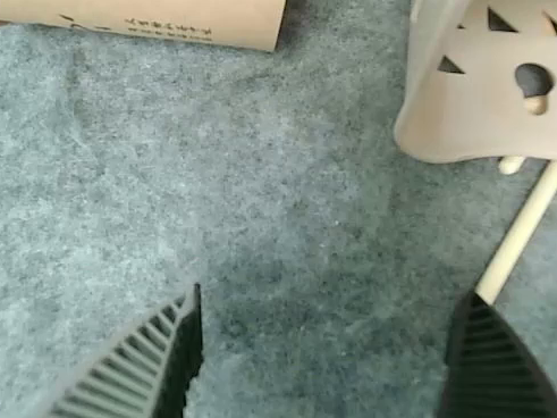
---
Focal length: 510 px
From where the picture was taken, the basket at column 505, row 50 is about 152 millimetres away.
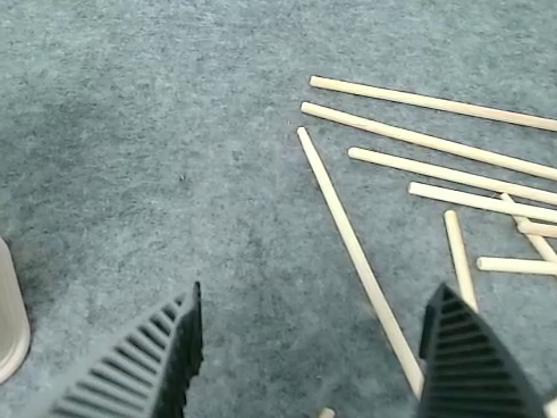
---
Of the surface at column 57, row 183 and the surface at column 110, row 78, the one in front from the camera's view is the surface at column 57, row 183.
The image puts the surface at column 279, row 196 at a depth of 227 millimetres.
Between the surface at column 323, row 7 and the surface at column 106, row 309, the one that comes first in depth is the surface at column 106, row 309.
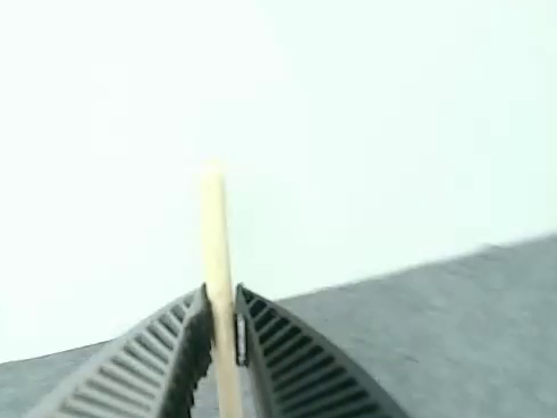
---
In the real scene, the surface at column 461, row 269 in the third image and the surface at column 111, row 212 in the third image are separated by 340 millimetres, point to point.
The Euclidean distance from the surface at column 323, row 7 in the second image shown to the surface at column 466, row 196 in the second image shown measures 141 millimetres.
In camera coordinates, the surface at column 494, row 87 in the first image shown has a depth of 149 millimetres.
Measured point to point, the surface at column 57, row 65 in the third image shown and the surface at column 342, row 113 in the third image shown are 218 millimetres apart.
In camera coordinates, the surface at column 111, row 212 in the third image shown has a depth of 408 millimetres.
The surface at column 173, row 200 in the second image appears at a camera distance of 221 millimetres.
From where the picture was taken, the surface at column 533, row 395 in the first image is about 88 millimetres away.
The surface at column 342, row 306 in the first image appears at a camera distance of 140 millimetres.
